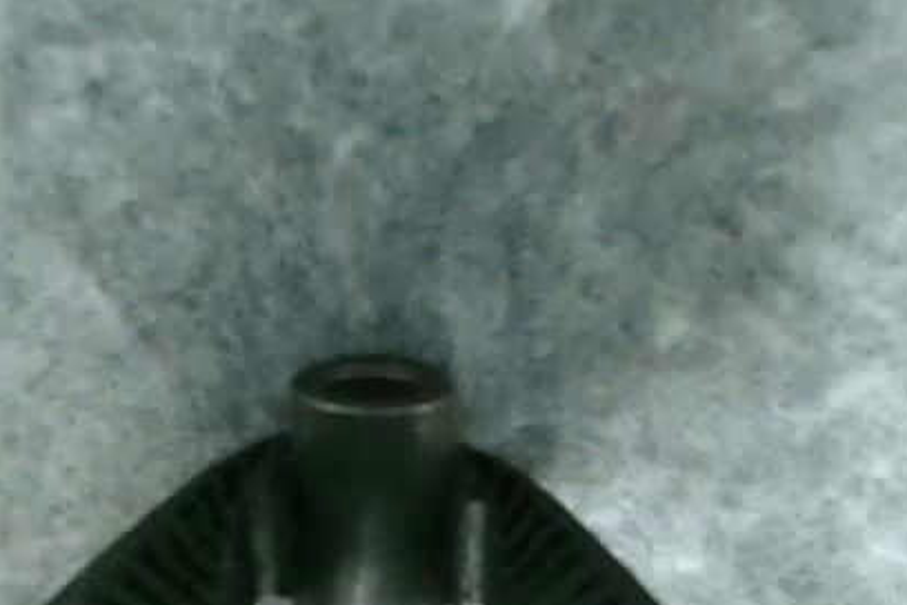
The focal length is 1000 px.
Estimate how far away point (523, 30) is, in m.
0.106
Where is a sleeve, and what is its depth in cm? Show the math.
Position in the image: (370, 530)
Edge pixels: (256, 545), (473, 507)
Apparent size = sqrt((473 - 256)^2 + (545 - 507)^2) = 220 px
Actual size: about 2.4 cm
Distance from the camera = focal length * actual size / apparent size = 1000 * 2.4 / 220 = 10.9 cm
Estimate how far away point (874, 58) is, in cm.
10.8
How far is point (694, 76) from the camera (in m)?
0.108
